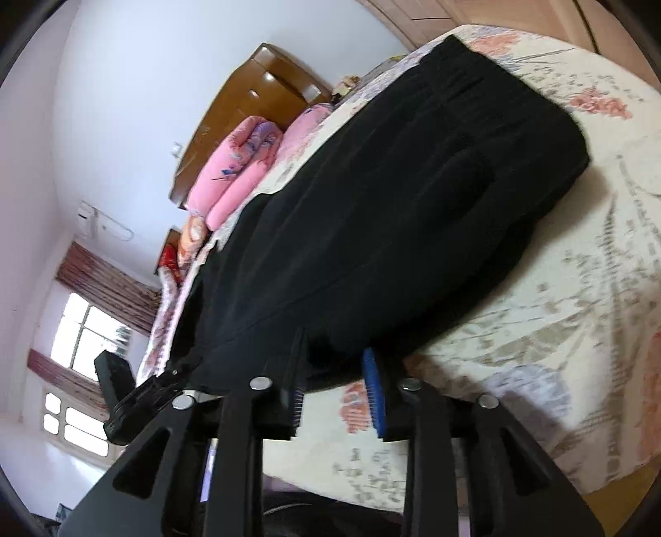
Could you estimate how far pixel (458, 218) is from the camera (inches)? 4 in.
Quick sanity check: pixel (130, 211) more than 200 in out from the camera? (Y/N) N.
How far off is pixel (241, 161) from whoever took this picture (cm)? 118 cm.
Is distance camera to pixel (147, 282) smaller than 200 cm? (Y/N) N.
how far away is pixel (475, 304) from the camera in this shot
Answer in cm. 10 cm.
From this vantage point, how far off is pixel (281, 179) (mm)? 458 mm.
